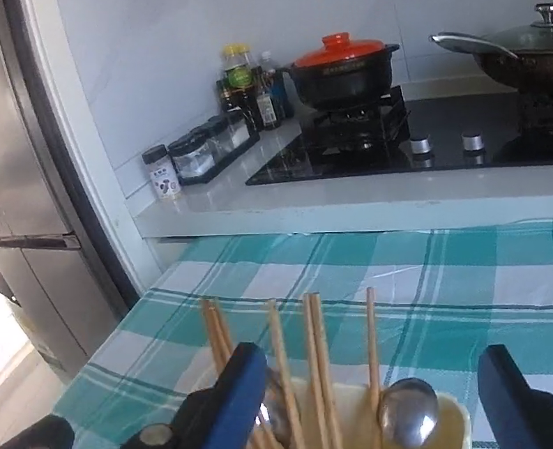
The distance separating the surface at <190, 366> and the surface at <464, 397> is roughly 33 cm.
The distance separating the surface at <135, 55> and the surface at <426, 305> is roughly 80 cm.
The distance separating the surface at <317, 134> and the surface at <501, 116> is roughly 38 cm.
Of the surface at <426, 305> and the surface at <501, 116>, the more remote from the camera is the surface at <501, 116>.
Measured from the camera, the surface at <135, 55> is 88 cm away.
